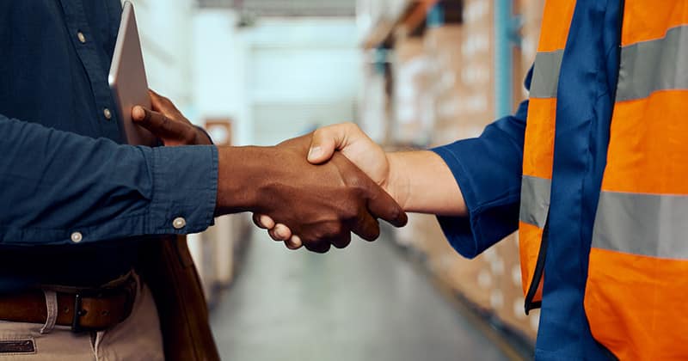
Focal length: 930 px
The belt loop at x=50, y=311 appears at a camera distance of 115.8 cm.
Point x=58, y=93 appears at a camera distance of 116.3 cm.
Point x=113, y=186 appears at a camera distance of 109.6 cm.
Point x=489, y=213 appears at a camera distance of 141.2 cm.
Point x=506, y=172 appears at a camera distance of 140.8 cm.
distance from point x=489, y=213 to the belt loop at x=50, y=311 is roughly 65.1 cm
